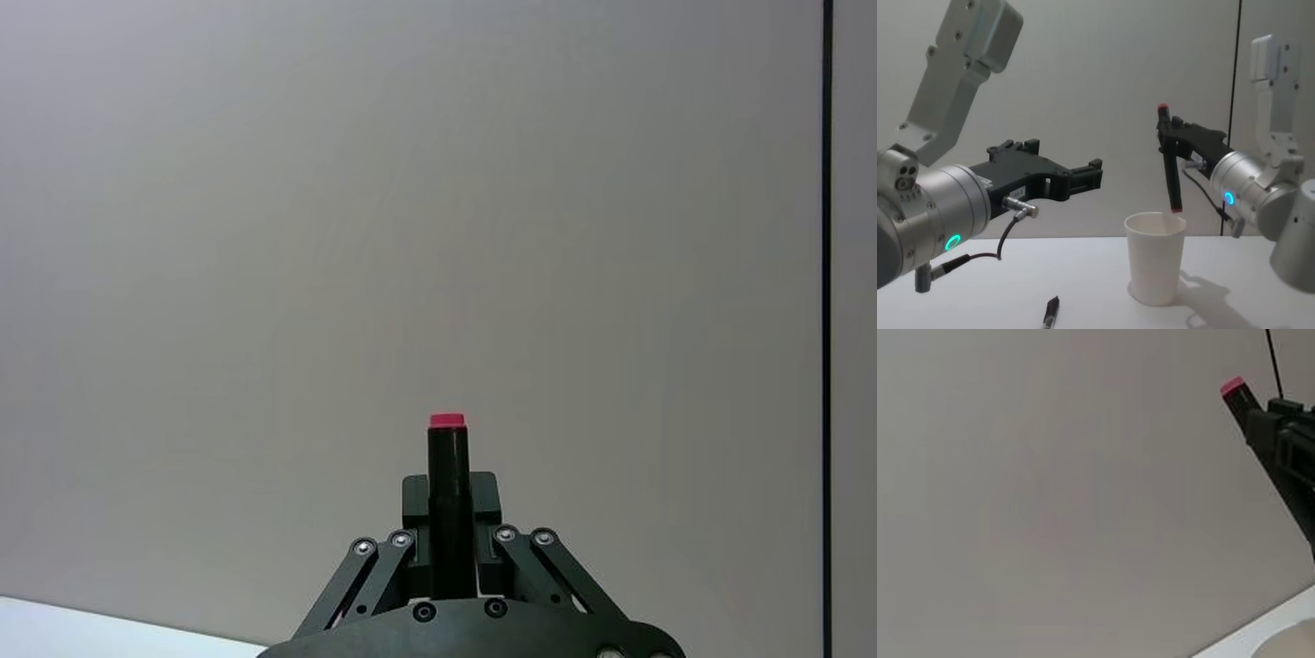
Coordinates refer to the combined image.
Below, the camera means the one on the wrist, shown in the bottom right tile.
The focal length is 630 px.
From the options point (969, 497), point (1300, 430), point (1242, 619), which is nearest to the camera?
point (1300, 430)

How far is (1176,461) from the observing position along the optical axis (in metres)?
0.522

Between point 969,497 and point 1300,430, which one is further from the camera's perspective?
point 969,497

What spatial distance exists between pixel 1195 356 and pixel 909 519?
0.255 m

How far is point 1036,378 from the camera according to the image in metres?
0.466

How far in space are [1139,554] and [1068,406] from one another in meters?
0.139

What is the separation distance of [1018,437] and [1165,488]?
0.434 feet

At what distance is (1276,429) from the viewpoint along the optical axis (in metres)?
0.282

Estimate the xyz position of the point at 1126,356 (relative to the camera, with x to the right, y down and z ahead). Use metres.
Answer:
(0.024, -0.107, 0.487)

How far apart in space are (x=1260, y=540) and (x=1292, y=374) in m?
0.156

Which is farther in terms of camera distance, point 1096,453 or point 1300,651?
point 1096,453

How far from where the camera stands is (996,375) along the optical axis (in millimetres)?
455

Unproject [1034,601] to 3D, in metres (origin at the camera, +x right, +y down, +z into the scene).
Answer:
(-0.047, 0.085, 0.501)

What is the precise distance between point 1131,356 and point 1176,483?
114 mm

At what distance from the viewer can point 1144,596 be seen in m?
0.538

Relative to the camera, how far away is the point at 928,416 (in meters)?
0.444

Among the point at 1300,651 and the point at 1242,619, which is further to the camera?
the point at 1242,619

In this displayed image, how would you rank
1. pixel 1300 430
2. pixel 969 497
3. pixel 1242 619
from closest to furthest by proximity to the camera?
1. pixel 1300 430
2. pixel 969 497
3. pixel 1242 619

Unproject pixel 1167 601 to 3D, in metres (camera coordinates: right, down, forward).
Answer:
(0.063, 0.095, 0.547)

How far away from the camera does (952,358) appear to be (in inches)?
17.40

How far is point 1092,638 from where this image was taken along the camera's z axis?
526 millimetres

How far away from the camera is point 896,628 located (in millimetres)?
467

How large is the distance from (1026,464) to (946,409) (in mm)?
70
